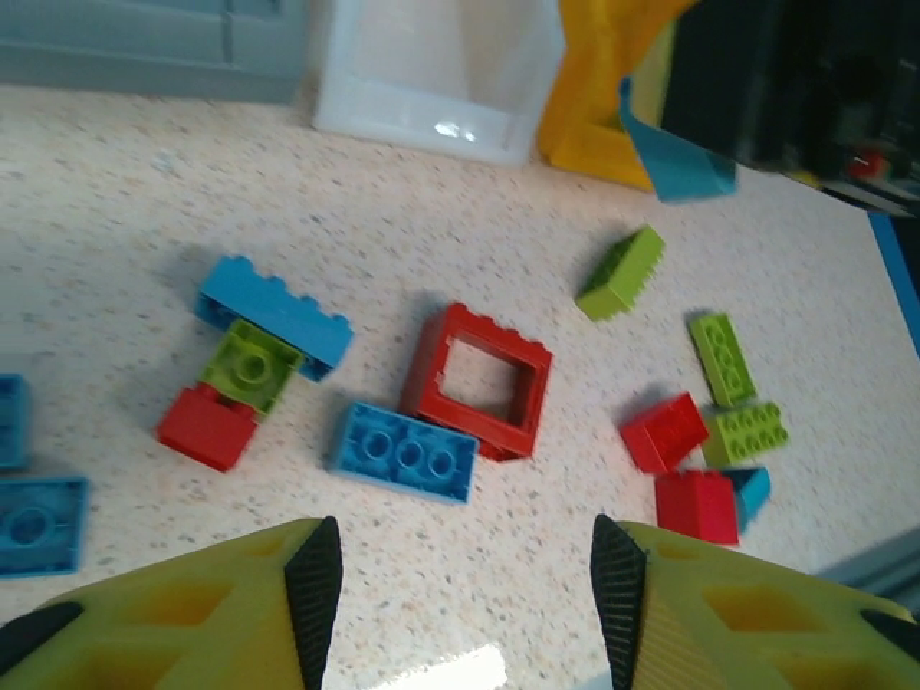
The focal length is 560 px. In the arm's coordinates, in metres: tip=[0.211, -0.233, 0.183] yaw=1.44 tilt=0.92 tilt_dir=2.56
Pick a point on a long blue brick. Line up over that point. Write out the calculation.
Long blue brick: pixel (43, 511)
Going straight down, the gripper lands at: (270, 537)
Gap right in the picture ≈ -0.080 m
Gap up in the picture ≈ 0.009 m
Picture right, in the arm's axes = (cos(yaw), sin(yaw)) = (cos(1.44), sin(1.44)) = (0.130, 0.991)
Picture up, in the arm's axes = (-sin(yaw), cos(yaw)) = (-0.991, 0.130)
Move = gap right · picture right + gap up · picture up = -0.080 · (0.130, 0.991) + 0.009 · (-0.991, 0.130) = (-0.019, -0.078) m
Target = tip + move = (0.211, -0.233) + (-0.019, -0.078) = (0.192, -0.311) m
Length of the move = √((-0.019)² + (-0.078)²) = 0.080 m
Lined up before the move (within 0.02 m)? 0.080 ≥ 0.02, so no
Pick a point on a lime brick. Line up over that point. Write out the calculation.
Lime brick: pixel (745, 431)
Going straight down, the gripper lands at: (270, 537)
Gap right in the picture ≈ 0.291 m
Gap up in the picture ≈ 0.066 m
Picture right, in the arm's axes = (cos(yaw), sin(yaw)) = (cos(1.44), sin(1.44)) = (0.130, 0.991)
Picture up, in the arm's axes = (-sin(yaw), cos(yaw)) = (-0.991, 0.130)
Move = gap right · picture right + gap up · picture up = 0.291 · (0.130, 0.991) + 0.066 · (-0.991, 0.130) = (-0.028, 0.297) m
Target = tip + move = (0.211, -0.233) + (-0.028, 0.297) = (0.183, 0.064) m
Length of the move = √((-0.028)² + 0.297²) = 0.298 m
Lined up before the move (within 0.02 m)? 0.298 ≥ 0.02, so no
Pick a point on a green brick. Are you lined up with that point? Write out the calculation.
Green brick: pixel (614, 286)
Going straight down, the gripper lands at: (270, 537)
Gap right in the picture ≈ 0.174 m
Gap up in the picture ≈ 0.141 m
Picture right, in the arm's axes = (cos(yaw), sin(yaw)) = (cos(1.44), sin(1.44)) = (0.130, 0.991)
Picture up, in the arm's axes = (-sin(yaw), cos(yaw)) = (-0.991, 0.130)
Move = gap right · picture right + gap up · picture up = 0.174 · (0.130, 0.991) + 0.141 · (-0.991, 0.130) = (-0.117, 0.191) m
Target = tip + move = (0.211, -0.233) + (-0.117, 0.191) = (0.094, -0.042) m
Length of the move = √((-0.117)² + 0.191²) = 0.224 m
Lined up (within 0.02 m)? 0.224 ≥ 0.02, so no
